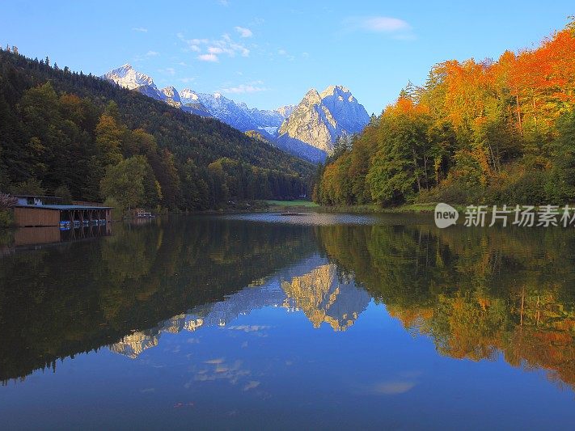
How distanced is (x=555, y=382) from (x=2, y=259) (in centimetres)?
2133

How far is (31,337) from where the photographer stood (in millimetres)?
8813

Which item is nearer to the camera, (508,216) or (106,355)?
(106,355)

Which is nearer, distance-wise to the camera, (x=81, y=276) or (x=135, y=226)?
(x=81, y=276)

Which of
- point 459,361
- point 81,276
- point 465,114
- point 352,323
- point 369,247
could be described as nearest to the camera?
point 459,361

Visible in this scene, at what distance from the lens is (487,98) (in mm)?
63231

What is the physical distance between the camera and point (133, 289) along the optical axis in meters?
13.5

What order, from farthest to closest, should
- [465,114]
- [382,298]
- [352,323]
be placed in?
[465,114], [382,298], [352,323]

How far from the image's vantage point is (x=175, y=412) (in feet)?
18.9

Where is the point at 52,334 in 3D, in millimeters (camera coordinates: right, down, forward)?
(-4698, 2375, 9061)

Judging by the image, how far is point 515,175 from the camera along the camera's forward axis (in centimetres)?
5333

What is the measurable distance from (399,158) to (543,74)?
2324 cm

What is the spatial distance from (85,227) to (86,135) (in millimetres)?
36669

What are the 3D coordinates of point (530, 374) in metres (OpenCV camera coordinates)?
(3.65, 2.39, 6.75)

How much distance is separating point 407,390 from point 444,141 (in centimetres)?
6903

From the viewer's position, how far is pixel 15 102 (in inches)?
2762

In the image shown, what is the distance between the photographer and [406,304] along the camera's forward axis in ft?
37.1

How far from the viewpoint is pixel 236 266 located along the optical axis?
18.6 m

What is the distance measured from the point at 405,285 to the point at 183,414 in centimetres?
933

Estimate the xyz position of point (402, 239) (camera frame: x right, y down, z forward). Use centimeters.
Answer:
(701, 148, 2753)

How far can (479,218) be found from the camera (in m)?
45.2

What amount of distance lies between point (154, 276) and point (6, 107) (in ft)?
194

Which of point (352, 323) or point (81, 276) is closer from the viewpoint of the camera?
point (352, 323)
